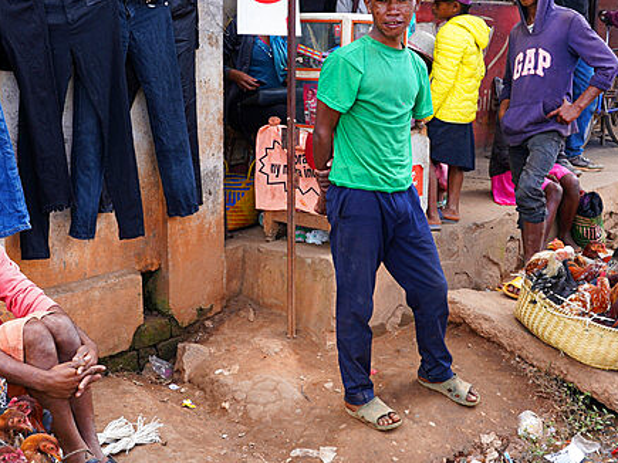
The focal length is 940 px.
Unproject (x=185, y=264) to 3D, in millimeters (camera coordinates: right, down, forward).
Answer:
(-753, 201, 5734)

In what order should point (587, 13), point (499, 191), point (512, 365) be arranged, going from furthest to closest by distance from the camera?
1. point (587, 13)
2. point (499, 191)
3. point (512, 365)

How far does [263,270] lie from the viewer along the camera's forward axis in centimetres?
609

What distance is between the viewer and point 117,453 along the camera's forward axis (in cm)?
450

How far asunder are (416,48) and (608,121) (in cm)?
436

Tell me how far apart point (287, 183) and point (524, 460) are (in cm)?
203

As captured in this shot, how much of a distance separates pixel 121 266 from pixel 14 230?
1005mm

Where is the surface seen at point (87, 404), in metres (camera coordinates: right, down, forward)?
(-0.93, 0.73, 3.98)

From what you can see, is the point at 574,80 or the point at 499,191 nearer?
the point at 574,80

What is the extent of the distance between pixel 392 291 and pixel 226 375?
4.18 ft

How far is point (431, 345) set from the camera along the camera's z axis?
16.4 feet

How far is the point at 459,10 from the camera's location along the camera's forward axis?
6.36 m

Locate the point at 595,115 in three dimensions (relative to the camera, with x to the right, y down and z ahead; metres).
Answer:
(3.02, -1.22, 9.96)

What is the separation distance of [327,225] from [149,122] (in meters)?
1.37

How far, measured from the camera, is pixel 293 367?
5421 millimetres

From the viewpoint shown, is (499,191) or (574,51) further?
(499,191)

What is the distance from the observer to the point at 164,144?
17.5 ft

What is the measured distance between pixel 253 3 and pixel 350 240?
169 centimetres

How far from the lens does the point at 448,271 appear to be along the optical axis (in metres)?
6.45

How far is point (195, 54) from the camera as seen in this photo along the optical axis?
5.52 metres

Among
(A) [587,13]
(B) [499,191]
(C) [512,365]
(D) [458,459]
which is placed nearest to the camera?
(D) [458,459]

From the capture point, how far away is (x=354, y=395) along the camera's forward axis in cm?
482
